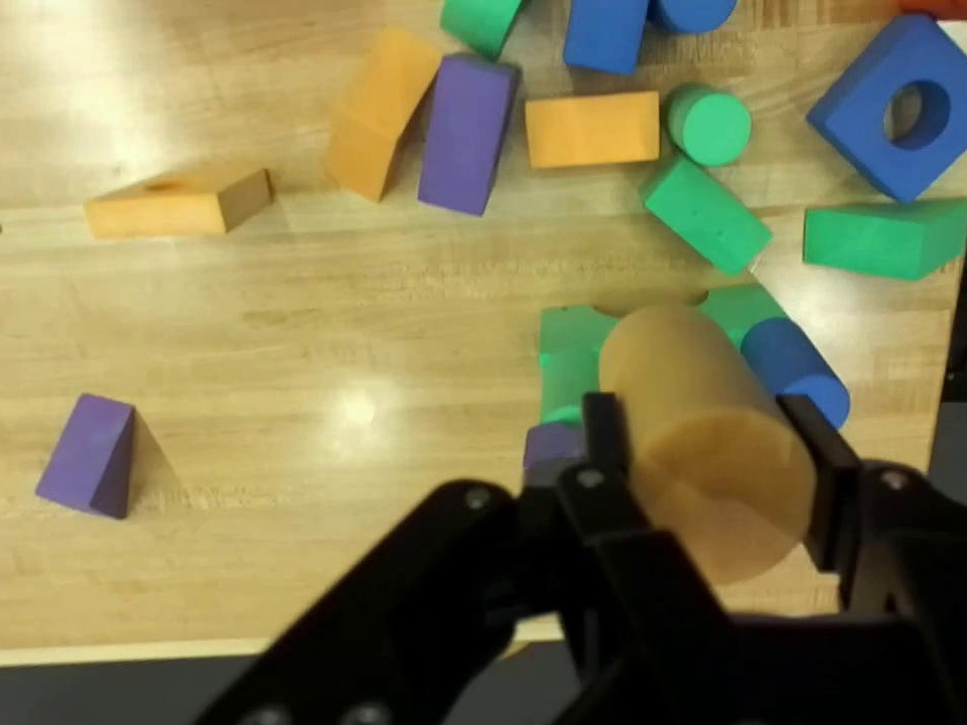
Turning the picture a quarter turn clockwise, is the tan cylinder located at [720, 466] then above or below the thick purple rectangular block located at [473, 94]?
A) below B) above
A

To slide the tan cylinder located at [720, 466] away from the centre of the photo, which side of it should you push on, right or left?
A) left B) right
A

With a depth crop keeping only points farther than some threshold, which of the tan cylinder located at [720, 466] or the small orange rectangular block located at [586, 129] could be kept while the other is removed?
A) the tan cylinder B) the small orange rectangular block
B

